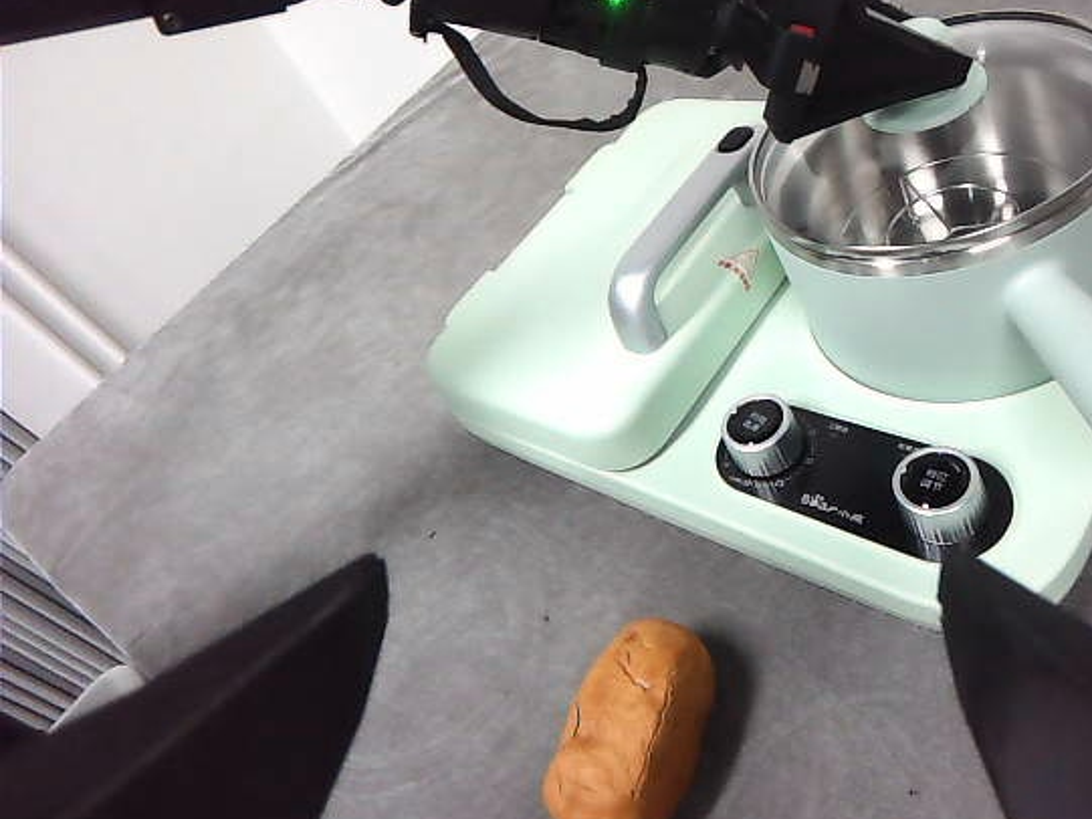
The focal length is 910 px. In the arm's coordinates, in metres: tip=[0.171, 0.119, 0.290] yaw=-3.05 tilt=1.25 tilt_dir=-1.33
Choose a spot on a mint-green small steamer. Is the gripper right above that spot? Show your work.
Mint-green small steamer: at (949, 305)
Where the gripper would land: below the image
Gap right in the image ≈ 0.055 m
Gap up in the image ≈ 0.209 m
Image right, in the arm's axes = (cos(yaw), sin(yaw)) = (cos(-3.05), sin(-3.05)) = (-0.996, -0.091)
Image up, in the arm's axes = (-sin(yaw), cos(yaw)) = (0.091, -0.996)
Move = gap right × image right + gap up × image up = 0.055 × (-0.996, -0.091) + 0.209 × (0.091, -0.996) = (-0.036, -0.213) m
Goal = tip + move = (0.171, 0.119) + (-0.036, -0.213) = (0.135, -0.094) m
Length of the move = √((-0.036)² + (-0.213)²) = 0.216 m
Lined up (within 0.02 m)? 0.216 ≥ 0.02, so no
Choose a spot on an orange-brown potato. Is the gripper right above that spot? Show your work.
Orange-brown potato: at (632, 729)
Where the gripper would land: below the image
Gap right in the image ≈ -0.111 m
Gap up in the image ≈ 0.105 m
Image right, in the arm's axes = (cos(yaw), sin(yaw)) = (cos(-3.05), sin(-3.05)) = (-0.996, -0.091)
Image up, in the arm's axes = (-sin(yaw), cos(yaw)) = (0.091, -0.996)
Move = gap right × image right + gap up × image up = -0.111 × (-0.996, -0.091) + 0.105 × (0.091, -0.996) = (0.120, -0.094) m
Goal = tip + move = (0.171, 0.119) + (0.120, -0.094) = (0.291, 0.025) m
Length of the move = √(0.120² + (-0.094)²) = 0.152 m
Lined up (within 0.02 m)? 0.152 ≥ 0.02, so no
